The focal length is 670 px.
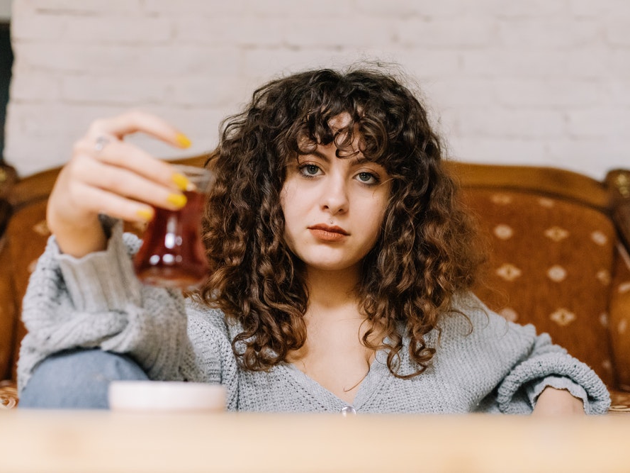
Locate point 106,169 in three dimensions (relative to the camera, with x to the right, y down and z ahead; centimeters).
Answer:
(-20, -6, 64)

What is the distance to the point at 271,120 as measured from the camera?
1.25 metres

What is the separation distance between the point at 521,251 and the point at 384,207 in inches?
25.5

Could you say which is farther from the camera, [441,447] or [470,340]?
[470,340]

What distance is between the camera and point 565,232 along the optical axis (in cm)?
175

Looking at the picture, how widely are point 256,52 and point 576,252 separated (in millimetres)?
1022

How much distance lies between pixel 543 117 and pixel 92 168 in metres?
1.55

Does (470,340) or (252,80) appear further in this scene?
(252,80)

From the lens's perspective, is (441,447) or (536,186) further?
(536,186)

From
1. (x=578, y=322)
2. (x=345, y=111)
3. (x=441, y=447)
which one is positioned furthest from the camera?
(x=578, y=322)

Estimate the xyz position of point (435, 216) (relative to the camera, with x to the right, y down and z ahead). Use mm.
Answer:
(232, -38, 1282)

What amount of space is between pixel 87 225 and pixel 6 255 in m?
1.21

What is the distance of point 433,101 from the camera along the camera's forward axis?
1.88 meters

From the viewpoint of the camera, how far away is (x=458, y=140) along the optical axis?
6.19 feet

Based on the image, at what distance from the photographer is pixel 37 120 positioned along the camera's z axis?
72.7 inches

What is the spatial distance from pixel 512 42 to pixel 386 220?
0.94 meters

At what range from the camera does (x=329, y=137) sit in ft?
3.72

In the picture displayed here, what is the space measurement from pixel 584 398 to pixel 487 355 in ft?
0.64

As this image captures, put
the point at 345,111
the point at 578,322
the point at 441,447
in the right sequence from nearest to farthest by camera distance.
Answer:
the point at 441,447
the point at 345,111
the point at 578,322

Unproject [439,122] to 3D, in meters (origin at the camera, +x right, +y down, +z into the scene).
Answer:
(0.28, -0.25, 1.48)

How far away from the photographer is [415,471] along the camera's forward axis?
42cm

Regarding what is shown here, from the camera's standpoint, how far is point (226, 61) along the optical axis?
1.87 meters

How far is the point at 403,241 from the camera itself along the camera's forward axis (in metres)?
1.25
